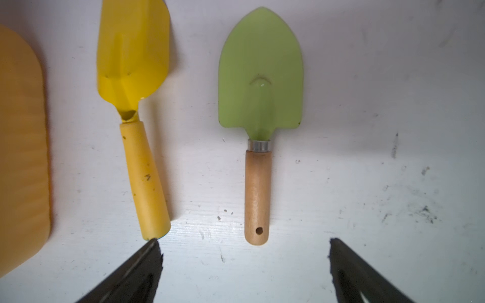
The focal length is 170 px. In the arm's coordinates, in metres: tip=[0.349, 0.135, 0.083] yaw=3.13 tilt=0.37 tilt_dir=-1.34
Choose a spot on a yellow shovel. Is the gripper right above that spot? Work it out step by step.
Yellow shovel: at (133, 52)
Where the gripper would land: (248, 207)
Gap right in the image ≈ -0.086 m
Gap up in the image ≈ 0.114 m
Image right, in the arm's axes = (cos(yaw), sin(yaw)) = (cos(3.13), sin(3.13)) = (-1.000, 0.012)
Image up, in the arm's axes = (-sin(yaw), cos(yaw)) = (-0.012, -1.000)
Move = gap right * image right + gap up * image up = -0.086 * (-1.000, 0.012) + 0.114 * (-0.012, -1.000) = (0.085, -0.115) m
Target = tip + move = (0.349, 0.135) + (0.085, -0.115) = (0.434, 0.020) m
Length of the move = sqrt(0.085^2 + (-0.115)^2) = 0.143 m
Lined up (within 0.02 m)? 0.143 >= 0.02, so no
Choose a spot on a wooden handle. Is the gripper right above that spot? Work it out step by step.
Wooden handle: at (258, 192)
Where the gripper would land: (248, 207)
Gap right in the image ≈ 0.009 m
Gap up in the image ≈ 0.013 m
Image right, in the arm's axes = (cos(yaw), sin(yaw)) = (cos(3.13), sin(3.13)) = (-1.000, 0.012)
Image up, in the arm's axes = (-sin(yaw), cos(yaw)) = (-0.012, -1.000)
Move = gap right * image right + gap up * image up = 0.009 * (-1.000, 0.012) + 0.013 * (-0.012, -1.000) = (-0.009, -0.013) m
Target = tip + move = (0.349, 0.135) + (-0.009, -0.013) = (0.340, 0.122) m
Length of the move = sqrt((-0.009)^2 + (-0.013)^2) = 0.016 m
Lined up (within 0.02 m)? 0.016 < 0.02, so yes
